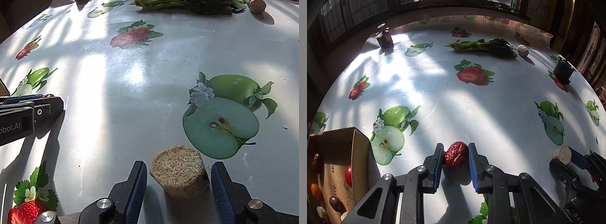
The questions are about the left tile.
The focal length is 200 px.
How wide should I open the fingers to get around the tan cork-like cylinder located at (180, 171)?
Around 0.028 m, I'd say.
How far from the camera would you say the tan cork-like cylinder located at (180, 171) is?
The camera is 0.106 m from the tan cork-like cylinder located at (180, 171).
